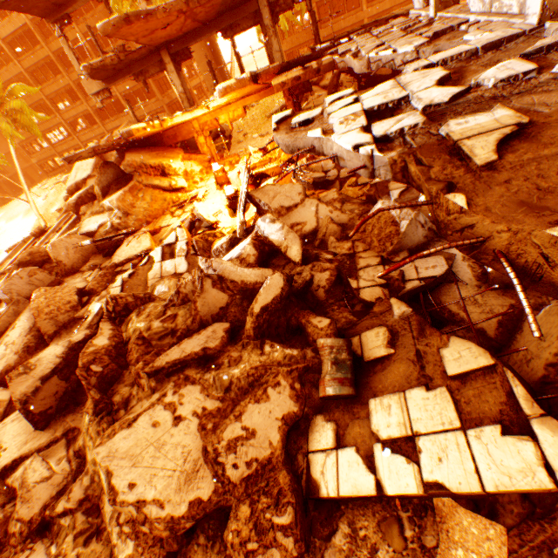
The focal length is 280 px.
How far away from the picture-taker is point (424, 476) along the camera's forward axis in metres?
2.98

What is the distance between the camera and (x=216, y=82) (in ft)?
44.2

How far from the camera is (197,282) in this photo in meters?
5.95

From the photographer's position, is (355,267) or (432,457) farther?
(355,267)

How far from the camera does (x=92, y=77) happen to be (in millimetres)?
12953

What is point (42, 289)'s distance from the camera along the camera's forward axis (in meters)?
9.73

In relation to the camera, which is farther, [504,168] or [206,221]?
[206,221]

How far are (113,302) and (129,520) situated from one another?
14.5ft

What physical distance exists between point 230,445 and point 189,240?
6722 mm

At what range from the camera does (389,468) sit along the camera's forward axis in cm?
327

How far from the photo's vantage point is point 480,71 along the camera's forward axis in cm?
349

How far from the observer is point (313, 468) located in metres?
4.00

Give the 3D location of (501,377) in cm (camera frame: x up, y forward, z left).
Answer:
(-106, 300, -240)

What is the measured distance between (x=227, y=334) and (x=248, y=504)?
2.72 m

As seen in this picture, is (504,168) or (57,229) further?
(57,229)

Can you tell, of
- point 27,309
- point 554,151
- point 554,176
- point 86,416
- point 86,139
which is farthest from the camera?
point 86,139

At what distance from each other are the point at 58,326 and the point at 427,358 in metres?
10.9

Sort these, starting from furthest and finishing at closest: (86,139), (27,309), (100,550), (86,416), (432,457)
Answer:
(86,139)
(27,309)
(86,416)
(100,550)
(432,457)

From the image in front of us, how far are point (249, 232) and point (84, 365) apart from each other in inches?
203

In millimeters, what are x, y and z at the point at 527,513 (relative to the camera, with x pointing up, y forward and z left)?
(-2888, 3441, -3060)

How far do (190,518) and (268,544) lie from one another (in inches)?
41.3

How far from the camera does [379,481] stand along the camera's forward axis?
3303mm

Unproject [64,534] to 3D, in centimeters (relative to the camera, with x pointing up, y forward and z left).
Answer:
(-422, 462, 356)
